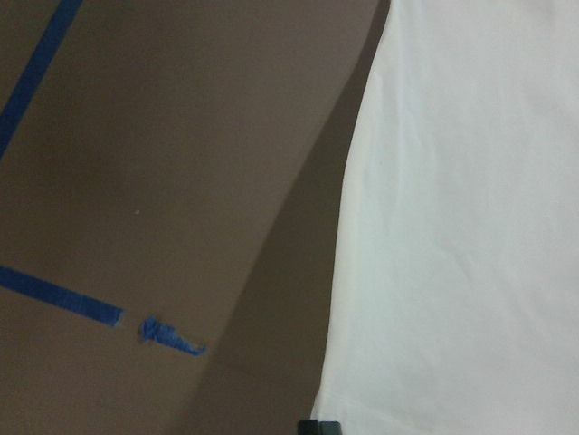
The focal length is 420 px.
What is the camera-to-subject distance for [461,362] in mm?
252

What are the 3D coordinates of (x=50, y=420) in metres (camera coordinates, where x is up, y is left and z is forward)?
(-0.103, 0.123, 0.214)

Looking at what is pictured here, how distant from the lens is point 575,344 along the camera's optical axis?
0.877ft

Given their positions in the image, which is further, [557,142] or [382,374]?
[557,142]

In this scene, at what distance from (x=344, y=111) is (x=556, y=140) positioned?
0.14 m

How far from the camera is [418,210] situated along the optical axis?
25.6 centimetres

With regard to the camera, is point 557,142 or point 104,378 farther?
point 557,142

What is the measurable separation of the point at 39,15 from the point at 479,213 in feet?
0.91

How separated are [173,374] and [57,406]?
5.9 cm

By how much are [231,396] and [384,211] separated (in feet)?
0.45

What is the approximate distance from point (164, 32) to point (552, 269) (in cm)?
27.7

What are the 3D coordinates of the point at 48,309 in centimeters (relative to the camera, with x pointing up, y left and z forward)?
(-4.6, 12.5, 21.7)

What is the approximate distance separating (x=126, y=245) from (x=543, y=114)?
0.888ft

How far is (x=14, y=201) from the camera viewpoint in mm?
218

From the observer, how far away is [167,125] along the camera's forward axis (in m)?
0.23

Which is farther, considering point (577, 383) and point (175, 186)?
point (577, 383)

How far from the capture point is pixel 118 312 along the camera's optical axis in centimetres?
22.3

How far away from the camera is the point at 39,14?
226 millimetres

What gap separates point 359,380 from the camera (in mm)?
239

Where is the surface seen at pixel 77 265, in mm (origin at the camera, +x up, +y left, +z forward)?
(-24, 112, 221)

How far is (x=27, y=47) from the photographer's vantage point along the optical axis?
22.4 cm
